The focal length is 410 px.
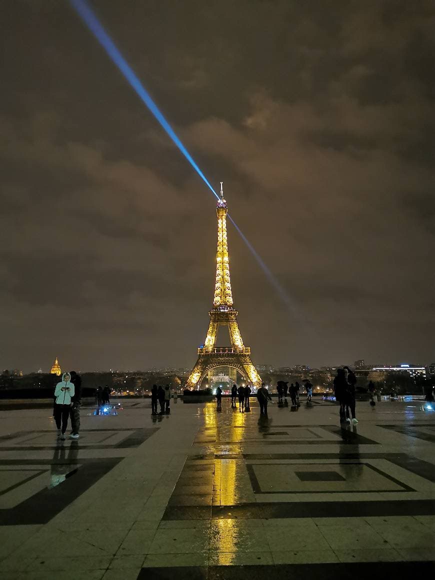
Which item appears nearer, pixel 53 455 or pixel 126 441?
pixel 53 455

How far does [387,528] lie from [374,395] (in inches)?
1430

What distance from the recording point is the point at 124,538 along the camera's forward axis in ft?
15.1

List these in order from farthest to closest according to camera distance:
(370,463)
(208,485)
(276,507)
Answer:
(370,463) > (208,485) > (276,507)

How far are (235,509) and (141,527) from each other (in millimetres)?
1317

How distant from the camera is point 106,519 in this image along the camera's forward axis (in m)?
5.24

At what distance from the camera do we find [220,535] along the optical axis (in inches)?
183

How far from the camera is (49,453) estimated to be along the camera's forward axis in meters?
10.2

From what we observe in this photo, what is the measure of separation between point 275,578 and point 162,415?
1771 centimetres

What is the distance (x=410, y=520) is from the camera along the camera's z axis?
5.05 m

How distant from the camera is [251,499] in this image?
6.07 metres

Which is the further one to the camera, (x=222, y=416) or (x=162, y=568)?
(x=222, y=416)

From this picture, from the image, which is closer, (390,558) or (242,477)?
(390,558)

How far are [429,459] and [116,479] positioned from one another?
6507 mm

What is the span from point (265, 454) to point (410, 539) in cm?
536

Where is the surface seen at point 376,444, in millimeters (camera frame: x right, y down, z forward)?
(4155, 4051, 10773)

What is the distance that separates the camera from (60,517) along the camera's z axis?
5324mm

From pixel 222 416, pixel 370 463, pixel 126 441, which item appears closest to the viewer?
pixel 370 463

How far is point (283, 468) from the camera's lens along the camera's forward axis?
26.5 ft

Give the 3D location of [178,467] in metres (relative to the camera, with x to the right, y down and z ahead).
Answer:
(-0.78, 3.58, 8.28)

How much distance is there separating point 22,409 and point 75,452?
19.4 meters

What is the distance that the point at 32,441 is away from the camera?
12234 mm

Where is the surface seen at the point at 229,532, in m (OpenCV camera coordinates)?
(0.14, 2.80, 4.75)
